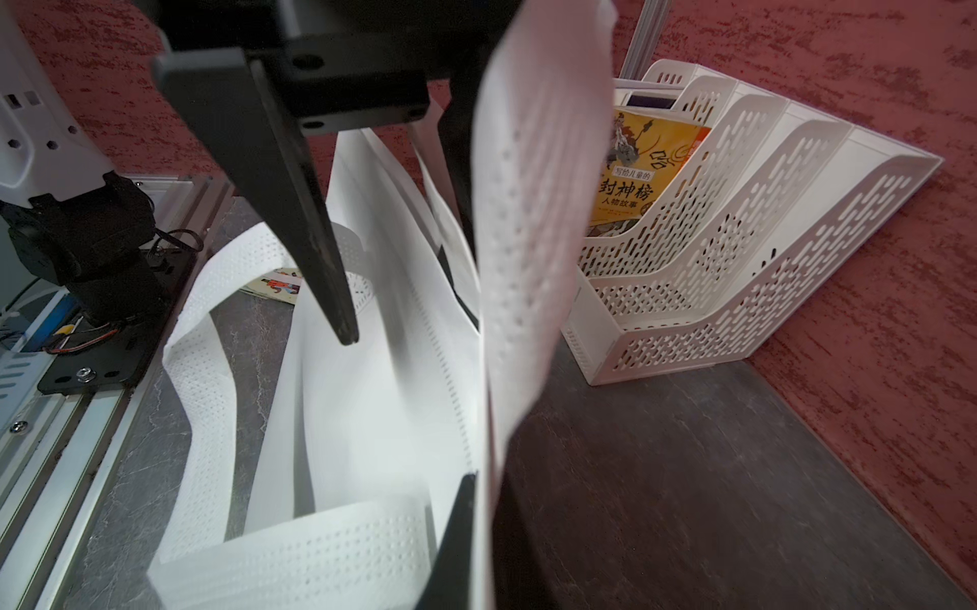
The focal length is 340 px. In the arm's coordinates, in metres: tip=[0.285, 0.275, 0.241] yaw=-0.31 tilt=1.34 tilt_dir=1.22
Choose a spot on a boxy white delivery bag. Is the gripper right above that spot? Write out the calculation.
Boxy white delivery bag: at (369, 412)
Going straight down, the gripper lands at: (484, 493)
Offset right in the picture ≈ -0.043 m
Offset up in the picture ≈ 0.041 m
Picture right, in the arm's axes = (cos(yaw), sin(yaw)) = (cos(-0.31), sin(-0.31)) = (0.952, -0.305)
Picture up, in the arm's axes = (-sin(yaw), cos(yaw)) = (0.305, 0.952)
Move = offset right × picture right + offset up × picture up = -0.043 × (0.952, -0.305) + 0.041 × (0.305, 0.952) = (-0.028, 0.052) m
Target = tip + move = (0.285, 0.275) + (-0.028, 0.052) = (0.257, 0.327) m
Distance to move = √((-0.028)² + 0.052²) = 0.059 m
Lined up (within 0.02 m)? 0.059 ≥ 0.02, so no
